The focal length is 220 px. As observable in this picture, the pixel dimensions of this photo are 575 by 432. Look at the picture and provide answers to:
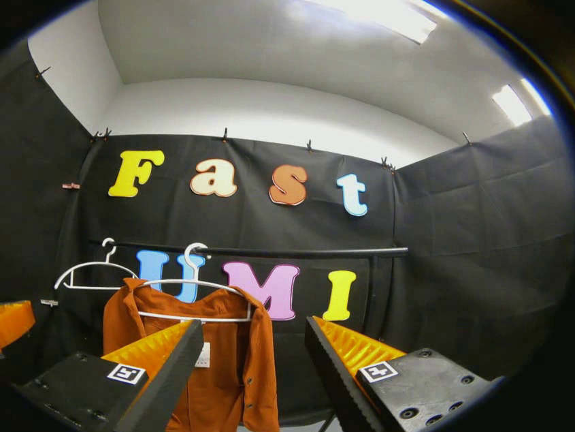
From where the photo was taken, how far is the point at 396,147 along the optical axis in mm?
2058

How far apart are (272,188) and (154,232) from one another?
2.103ft

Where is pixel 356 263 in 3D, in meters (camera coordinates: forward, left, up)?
(1.097, -0.378, -0.280)

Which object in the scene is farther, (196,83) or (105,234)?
(196,83)

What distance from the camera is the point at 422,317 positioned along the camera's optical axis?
841 mm

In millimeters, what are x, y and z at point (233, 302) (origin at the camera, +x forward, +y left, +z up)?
(459, 120, -231)

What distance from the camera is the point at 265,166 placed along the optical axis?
1.163 m

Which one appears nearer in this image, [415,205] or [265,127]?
[415,205]

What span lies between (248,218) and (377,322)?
0.947 metres

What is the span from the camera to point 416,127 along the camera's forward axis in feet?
7.914

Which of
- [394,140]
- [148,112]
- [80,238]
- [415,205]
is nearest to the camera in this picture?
[80,238]

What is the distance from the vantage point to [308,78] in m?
1.932

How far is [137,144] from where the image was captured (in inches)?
37.41

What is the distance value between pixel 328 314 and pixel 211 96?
220.4 cm

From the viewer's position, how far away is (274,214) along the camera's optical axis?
3.547 ft

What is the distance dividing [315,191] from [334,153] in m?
0.378

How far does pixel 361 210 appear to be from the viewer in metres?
1.210

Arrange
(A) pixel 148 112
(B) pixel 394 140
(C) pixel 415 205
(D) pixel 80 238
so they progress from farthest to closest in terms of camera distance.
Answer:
(B) pixel 394 140 → (A) pixel 148 112 → (C) pixel 415 205 → (D) pixel 80 238

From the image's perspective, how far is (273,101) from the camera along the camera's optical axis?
1833 mm

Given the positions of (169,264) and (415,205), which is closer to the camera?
(169,264)

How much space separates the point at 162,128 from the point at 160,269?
4.503ft

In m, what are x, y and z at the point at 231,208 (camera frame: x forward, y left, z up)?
(1.030, 0.274, 0.044)

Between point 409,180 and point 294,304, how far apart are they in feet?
3.690
